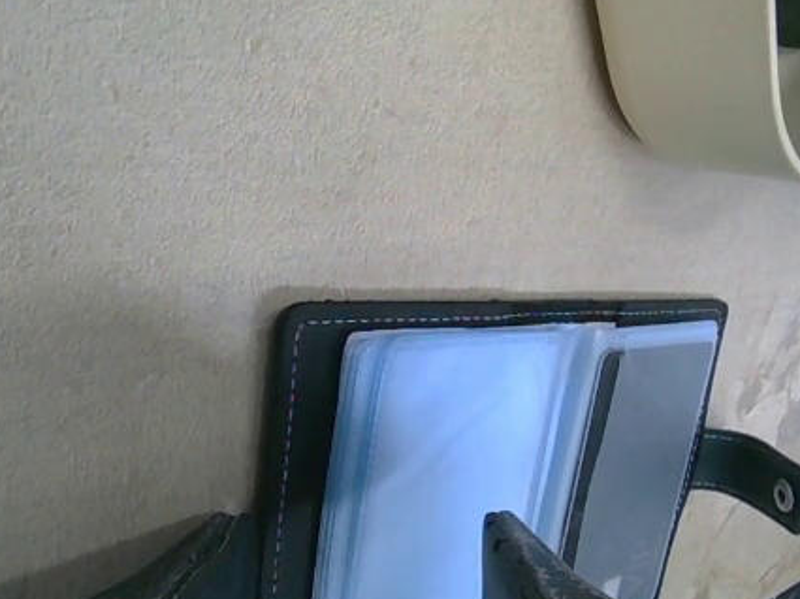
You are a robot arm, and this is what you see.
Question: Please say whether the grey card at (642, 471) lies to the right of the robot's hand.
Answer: yes

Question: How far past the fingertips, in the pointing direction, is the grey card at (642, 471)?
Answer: 53 millimetres

